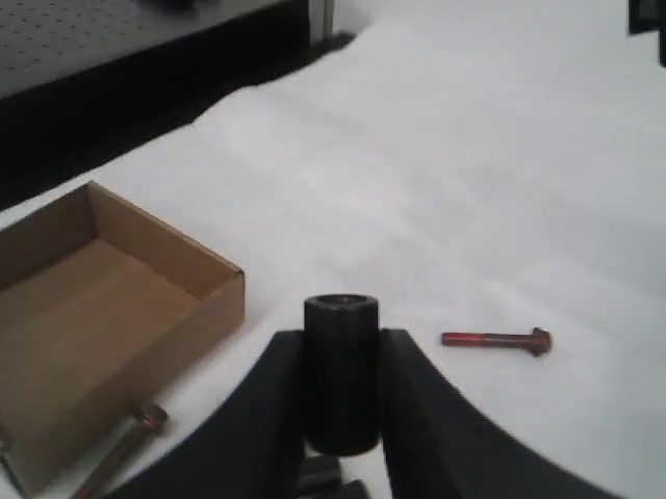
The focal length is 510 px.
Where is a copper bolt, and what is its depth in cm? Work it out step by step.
Location: (537, 343)
Endpoints: (441, 342), (552, 342)
Span in the image = 552 - 441 = 111 px
Actual span: about 7.9 cm
Distance = focal length * actual span / span in the image = 510 * 7.9 / 111 = 36.3 cm
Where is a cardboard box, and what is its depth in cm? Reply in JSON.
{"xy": [114, 300], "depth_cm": 34.2}
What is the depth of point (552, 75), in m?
0.644
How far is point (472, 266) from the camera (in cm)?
44.0
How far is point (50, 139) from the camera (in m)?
0.492
